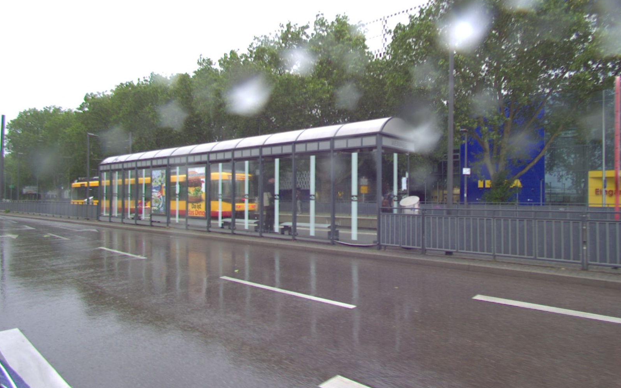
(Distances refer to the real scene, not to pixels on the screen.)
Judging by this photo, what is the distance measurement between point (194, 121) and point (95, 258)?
41725 mm

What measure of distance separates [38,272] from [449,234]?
8083 millimetres

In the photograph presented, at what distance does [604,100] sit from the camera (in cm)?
2464

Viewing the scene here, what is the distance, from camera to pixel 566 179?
48103 mm

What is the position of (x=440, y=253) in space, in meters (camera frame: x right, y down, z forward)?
(2.71, 1.19, 8.07)

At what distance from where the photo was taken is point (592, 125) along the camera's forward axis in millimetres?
29690

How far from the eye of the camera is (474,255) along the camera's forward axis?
25.1 feet

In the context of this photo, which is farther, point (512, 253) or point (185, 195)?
point (185, 195)

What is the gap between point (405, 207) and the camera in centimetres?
882

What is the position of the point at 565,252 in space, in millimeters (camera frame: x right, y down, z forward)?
(4292, 958, 6489)

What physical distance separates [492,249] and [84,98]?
2424 inches

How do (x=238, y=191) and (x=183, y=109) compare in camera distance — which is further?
(x=183, y=109)

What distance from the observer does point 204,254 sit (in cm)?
1371

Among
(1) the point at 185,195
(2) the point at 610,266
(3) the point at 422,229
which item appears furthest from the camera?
(1) the point at 185,195

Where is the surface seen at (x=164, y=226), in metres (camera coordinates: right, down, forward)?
(-5.75, 1.23, 15.52)

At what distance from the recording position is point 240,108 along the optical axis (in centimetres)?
3614

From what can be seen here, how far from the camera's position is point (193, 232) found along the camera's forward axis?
13.9 metres

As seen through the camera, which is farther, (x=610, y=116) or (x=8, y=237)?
(x=610, y=116)

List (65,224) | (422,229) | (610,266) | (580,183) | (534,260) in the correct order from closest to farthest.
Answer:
1. (610,266)
2. (534,260)
3. (422,229)
4. (65,224)
5. (580,183)

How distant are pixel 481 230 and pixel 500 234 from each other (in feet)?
1.25

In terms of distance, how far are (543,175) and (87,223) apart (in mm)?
51192

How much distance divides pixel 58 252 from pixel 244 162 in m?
5.48

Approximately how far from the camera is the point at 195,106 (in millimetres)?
40022
